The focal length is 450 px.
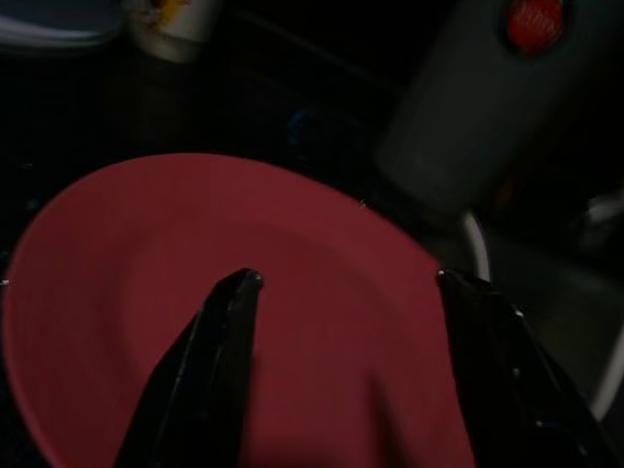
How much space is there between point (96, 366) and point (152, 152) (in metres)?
0.166

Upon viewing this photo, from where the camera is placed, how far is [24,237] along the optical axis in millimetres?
160

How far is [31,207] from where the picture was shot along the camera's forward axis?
0.202 metres

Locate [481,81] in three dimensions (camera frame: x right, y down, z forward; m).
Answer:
(0.126, -0.114, 0.332)

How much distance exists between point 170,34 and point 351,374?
0.330 metres

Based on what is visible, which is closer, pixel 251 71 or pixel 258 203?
pixel 258 203

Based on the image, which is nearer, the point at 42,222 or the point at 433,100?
the point at 42,222

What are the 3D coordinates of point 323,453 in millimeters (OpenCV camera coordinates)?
(4, 76, 157)

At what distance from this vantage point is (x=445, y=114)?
35.3 cm

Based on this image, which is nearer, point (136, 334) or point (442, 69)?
point (136, 334)

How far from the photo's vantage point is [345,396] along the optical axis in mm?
181

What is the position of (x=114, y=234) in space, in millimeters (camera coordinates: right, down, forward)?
(-84, 0, 194)

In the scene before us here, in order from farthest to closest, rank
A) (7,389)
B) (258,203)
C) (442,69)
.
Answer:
(442,69) → (258,203) → (7,389)

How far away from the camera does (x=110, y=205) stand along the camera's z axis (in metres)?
0.196

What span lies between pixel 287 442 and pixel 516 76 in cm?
29.7

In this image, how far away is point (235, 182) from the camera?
253 millimetres

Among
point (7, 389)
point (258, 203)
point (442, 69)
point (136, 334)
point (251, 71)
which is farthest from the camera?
point (251, 71)

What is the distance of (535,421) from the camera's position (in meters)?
0.065

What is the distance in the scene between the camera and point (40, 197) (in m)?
0.210

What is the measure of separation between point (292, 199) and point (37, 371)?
0.164 metres

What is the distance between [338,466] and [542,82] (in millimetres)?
304

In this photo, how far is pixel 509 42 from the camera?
0.314m

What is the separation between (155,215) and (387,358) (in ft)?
0.427
